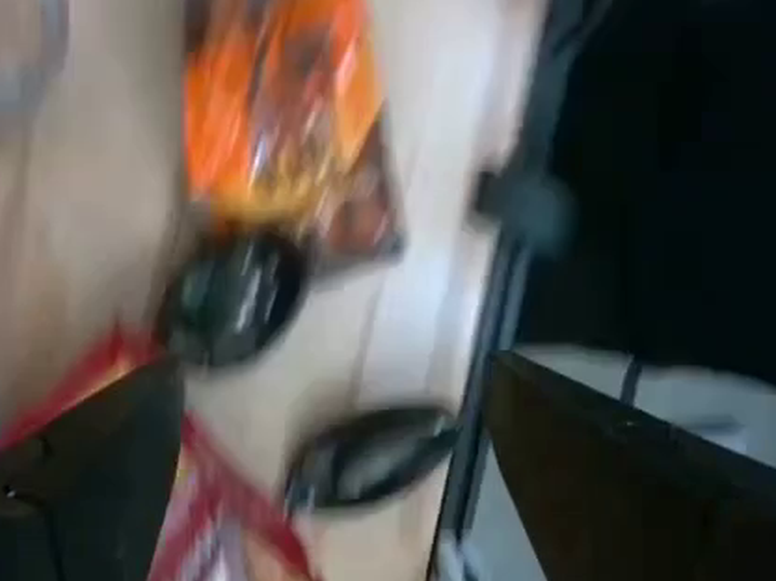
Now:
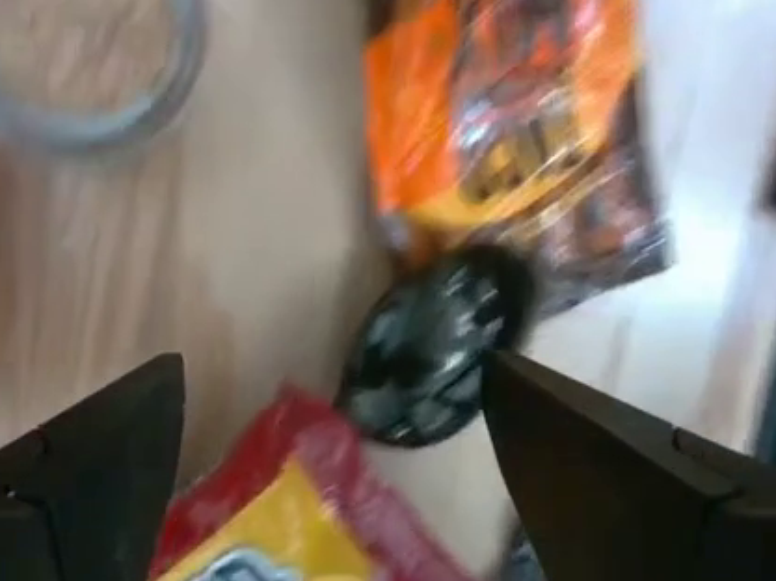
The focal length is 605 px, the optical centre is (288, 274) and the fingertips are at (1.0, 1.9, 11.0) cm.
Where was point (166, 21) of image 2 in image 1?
[35, 22]
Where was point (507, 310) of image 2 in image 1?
[287, 281]
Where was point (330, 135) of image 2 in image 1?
[157, 127]
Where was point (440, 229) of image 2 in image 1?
[239, 212]
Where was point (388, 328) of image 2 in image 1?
[196, 283]
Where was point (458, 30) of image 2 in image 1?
[255, 56]
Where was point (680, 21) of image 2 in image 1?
[410, 80]
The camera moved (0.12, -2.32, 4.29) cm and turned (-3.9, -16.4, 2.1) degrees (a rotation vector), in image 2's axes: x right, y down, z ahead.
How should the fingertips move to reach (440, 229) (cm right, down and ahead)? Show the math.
Same point in image 1: (239, 212)
Lens distortion: small
With the camera's turn undone = (239, 212) rotated by (3.9, 16.4, -2.1) degrees = (411, 167)
Parallax in y = 167 - 229 = -62 px
Pixels from centre = 167 - 274 = -107 px
Depth = (focal length × move down - pixels from centre × move ahead) / parallax = (605 × (-2.32) - (-107) × 4.29) / (-62) = (-1403.6 - (-459.03)) / (-62) = -944.57 / (-62) = 15.2 cm
Right of the camera = (x - centre x) × depth / focal length = (440 - 288) × 15.2 / 605 = 3.8 cm
Down from the camera = (y - centre y) × depth / focal length = (229 - 274) × 15.2 / 605 = -1.1 cm
From the fingertips = (right, down, depth) - fingertips = (3.8, -1.1, 15.2) - (1.0, 1.9, 11.0) = (2.8, -3.0, 4.2) cm
Would closing now pinch that exact spot? no
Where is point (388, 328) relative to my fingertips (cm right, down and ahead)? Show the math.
Same point in image 1: (196, 283)
Lens distortion: small
With the camera's turn undone = (196, 283) rotated by (3.9, 16.4, -2.1) degrees = (370, 242)
Parallax in y = 242 - 328 = -86 px
Pixels from centre = 242 - 274 = -32 px
Depth = (focal length × move down - pixels from centre × move ahead) / parallax = (605 × (-2.32) - (-32) × 4.29) / (-86) = (-1403.6 - (-137.28)) / (-86) = -1266.32 / (-86) = 14.7 cm
Right of the camera = (x - centre x) × depth / focal length = (388 - 288) × 14.7 / 605 = 2.4 cm
Down from the camera = (y - centre y) × depth / focal length = (328 - 274) × 14.7 / 605 = 1.3 cm
From the fingertips = (right, down, depth) - fingertips = (2.4, 1.3, 14.7) - (1.0, 1.9, 11.0) = (1.4, -0.6, 3.7) cm
Would closing now pinch that exact spot? no
